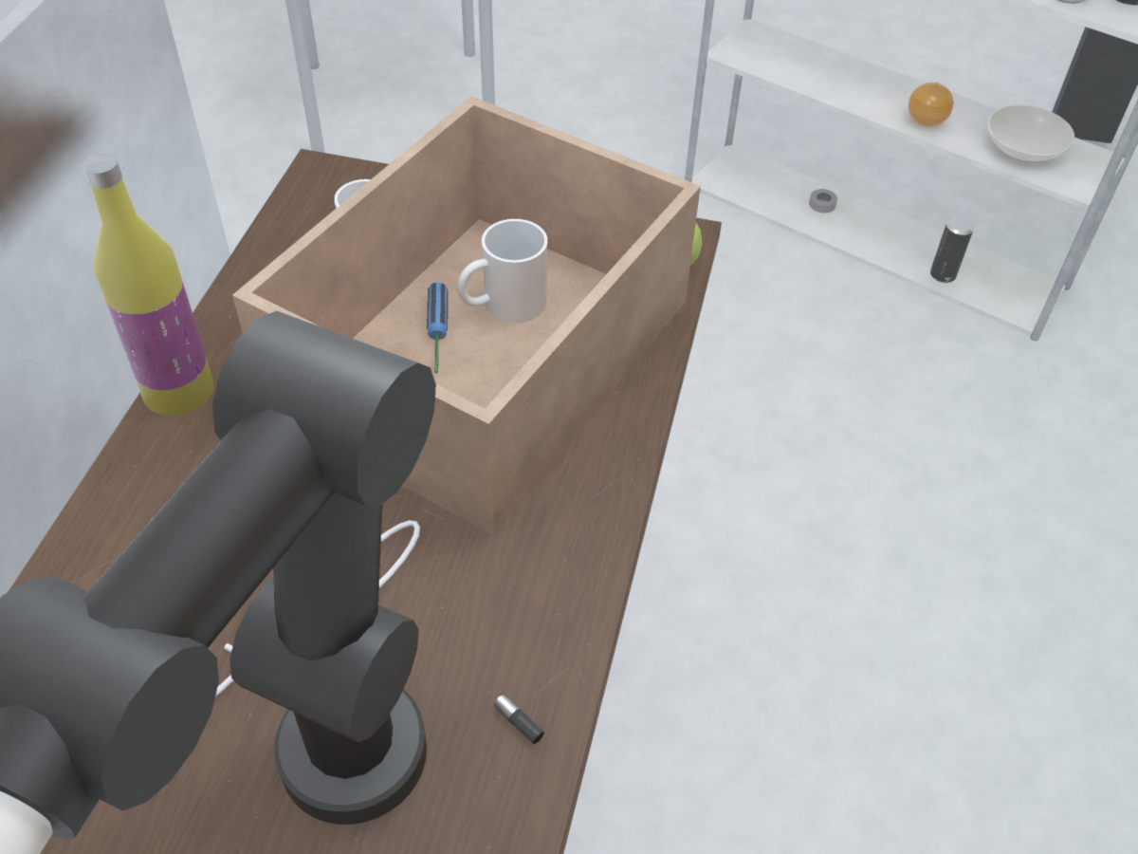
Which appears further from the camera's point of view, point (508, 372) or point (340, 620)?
point (508, 372)

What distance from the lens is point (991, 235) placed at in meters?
2.48

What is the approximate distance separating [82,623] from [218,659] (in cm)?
44.9

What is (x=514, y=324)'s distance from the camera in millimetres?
1350

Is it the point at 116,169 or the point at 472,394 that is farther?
the point at 472,394

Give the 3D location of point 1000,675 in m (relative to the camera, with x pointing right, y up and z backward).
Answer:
(0.663, -0.382, -1.804)

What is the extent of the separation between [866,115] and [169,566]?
185.7 centimetres

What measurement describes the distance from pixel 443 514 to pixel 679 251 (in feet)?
1.28

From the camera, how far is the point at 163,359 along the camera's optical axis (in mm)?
1191

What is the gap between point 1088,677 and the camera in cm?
180.5

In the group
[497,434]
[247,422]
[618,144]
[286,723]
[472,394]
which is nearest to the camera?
[247,422]

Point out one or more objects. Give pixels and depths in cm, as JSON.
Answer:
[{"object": "battery", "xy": [519, 719], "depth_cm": 101.9}, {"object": "screwdriver", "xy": [437, 315], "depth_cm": 132.6}]

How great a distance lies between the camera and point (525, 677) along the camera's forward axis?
106.1 centimetres

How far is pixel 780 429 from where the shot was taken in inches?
83.37

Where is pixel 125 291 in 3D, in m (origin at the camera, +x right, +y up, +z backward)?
(-0.423, 0.129, -1.118)

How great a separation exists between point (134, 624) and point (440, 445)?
48.7 centimetres

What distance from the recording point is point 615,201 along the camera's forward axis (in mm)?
1321

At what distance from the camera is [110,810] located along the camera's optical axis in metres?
0.97
